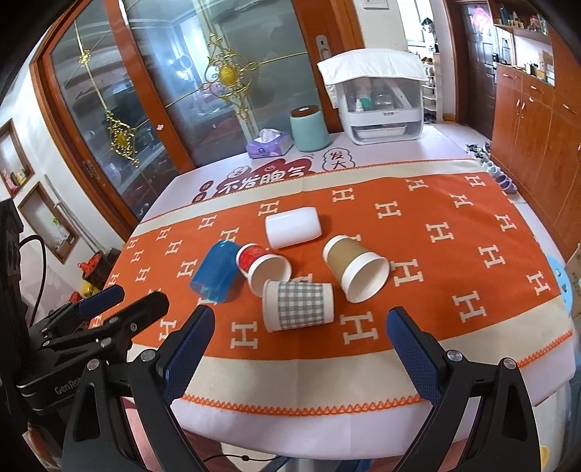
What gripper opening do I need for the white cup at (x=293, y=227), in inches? 2.5 inches.
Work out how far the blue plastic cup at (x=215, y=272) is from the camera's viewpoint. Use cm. 36.2 centimetres.
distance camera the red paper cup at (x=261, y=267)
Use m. 0.333 metres.
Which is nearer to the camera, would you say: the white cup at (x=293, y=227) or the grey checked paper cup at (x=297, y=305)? The grey checked paper cup.
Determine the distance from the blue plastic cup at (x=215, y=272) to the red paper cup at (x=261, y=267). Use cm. 9.2 centimetres.
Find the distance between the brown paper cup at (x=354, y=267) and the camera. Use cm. 28.5 centimetres.
